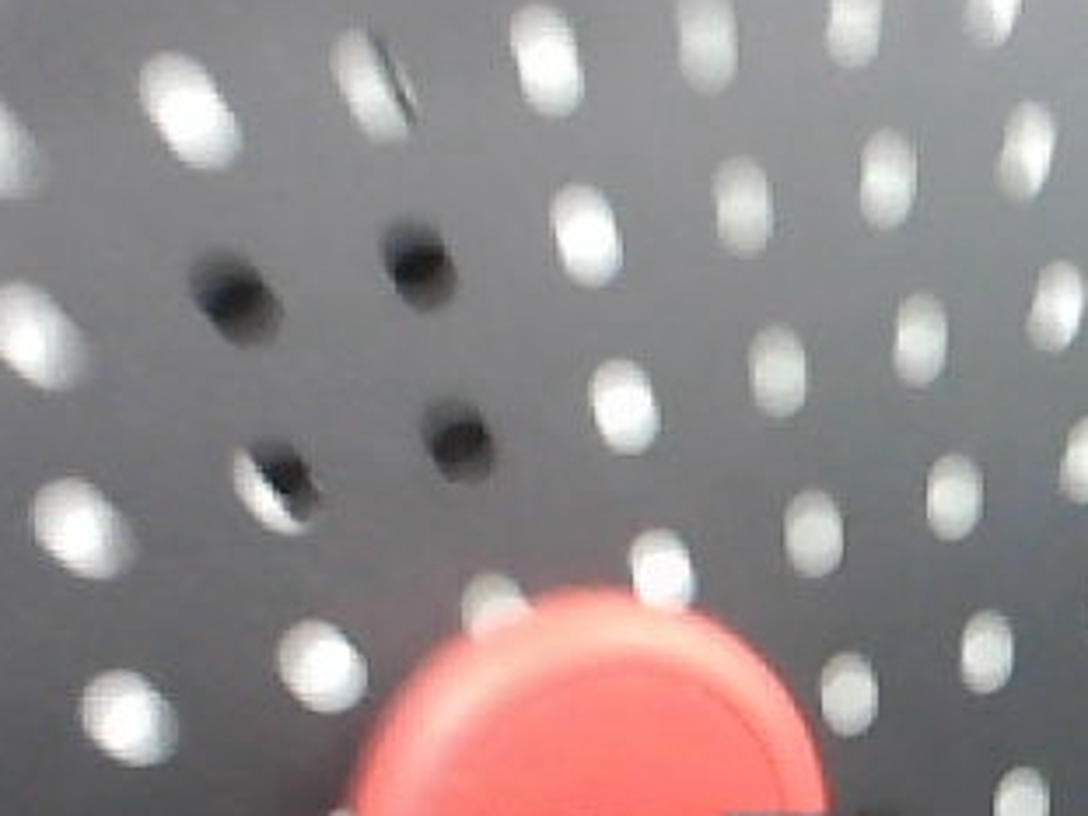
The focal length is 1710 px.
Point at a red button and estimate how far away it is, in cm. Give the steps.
Pixel: (613, 712)
Opposite edges: (357, 782), (815, 755)
Apparent span = sqrt((815 - 357)^2 + (782 - 755)^2) = 459 px
True span: about 3.9 cm
Distance from the camera = focal length * true span / apparent span = 1710 * 3.9 / 459 = 14.5 cm
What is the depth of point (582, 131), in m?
0.153
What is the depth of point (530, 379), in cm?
15.3
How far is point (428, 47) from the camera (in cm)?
14.8
